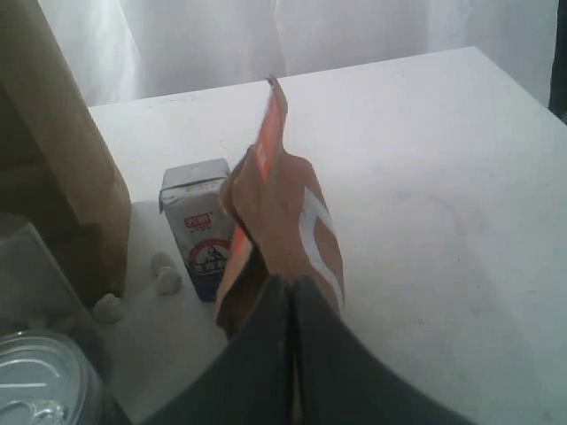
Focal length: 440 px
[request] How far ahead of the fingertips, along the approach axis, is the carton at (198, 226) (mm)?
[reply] about 175 millimetres
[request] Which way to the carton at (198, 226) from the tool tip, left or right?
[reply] left
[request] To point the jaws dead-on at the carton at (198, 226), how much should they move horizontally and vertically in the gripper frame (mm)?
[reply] 58 millimetres to the left, 53 millimetres down
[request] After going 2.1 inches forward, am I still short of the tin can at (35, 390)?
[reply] no
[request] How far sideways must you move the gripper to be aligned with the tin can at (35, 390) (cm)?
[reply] 9.7 centimetres to the left
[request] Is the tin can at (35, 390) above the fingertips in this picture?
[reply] no
